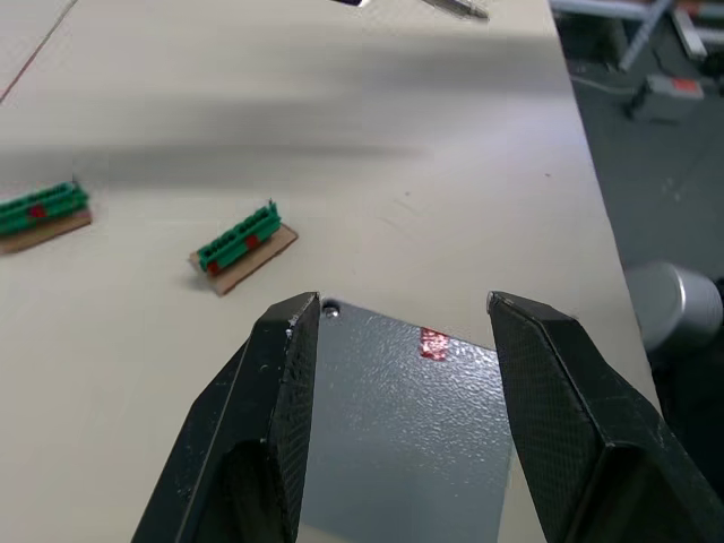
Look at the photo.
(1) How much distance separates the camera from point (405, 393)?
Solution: 14.1 centimeters
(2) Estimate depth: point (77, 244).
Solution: 24.1 centimeters
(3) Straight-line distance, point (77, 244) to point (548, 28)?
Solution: 39.6 centimeters
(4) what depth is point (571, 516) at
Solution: 6.1 centimeters
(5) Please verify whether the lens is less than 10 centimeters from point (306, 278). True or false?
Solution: false
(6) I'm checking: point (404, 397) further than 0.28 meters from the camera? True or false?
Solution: false
